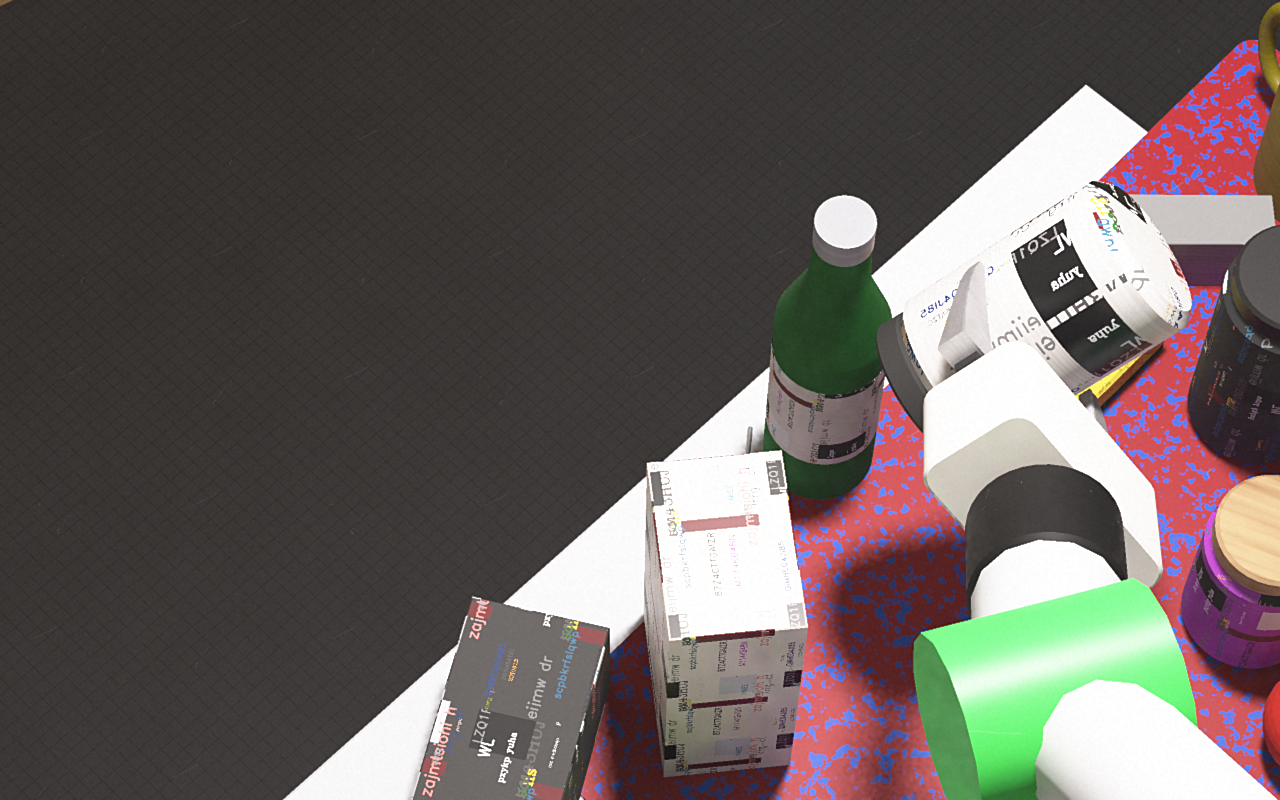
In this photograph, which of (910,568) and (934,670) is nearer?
(934,670)

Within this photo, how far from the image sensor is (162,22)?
3000 mm

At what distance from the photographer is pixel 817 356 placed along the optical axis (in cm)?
160.5

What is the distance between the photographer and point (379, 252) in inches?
113.35

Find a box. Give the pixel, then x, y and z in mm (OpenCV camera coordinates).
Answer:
[723,612], at (39, 100, 1512)

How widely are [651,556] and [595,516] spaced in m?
1.170

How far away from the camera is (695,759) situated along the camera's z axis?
1634mm

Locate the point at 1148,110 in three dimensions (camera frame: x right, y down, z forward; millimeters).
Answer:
(469, -267, 2962)

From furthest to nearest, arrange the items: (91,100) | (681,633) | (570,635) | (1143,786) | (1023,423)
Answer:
(91,100) > (570,635) > (681,633) > (1023,423) > (1143,786)

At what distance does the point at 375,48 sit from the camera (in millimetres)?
2988

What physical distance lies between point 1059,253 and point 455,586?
4.309ft

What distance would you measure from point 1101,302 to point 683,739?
32.0cm

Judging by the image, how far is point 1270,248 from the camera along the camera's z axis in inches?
64.72

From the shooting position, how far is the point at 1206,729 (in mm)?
1667

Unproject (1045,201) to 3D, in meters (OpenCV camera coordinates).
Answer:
(0.230, -0.113, 1.827)

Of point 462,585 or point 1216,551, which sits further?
point 462,585

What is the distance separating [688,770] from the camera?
5.399 feet

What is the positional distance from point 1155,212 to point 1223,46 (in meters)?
1.277
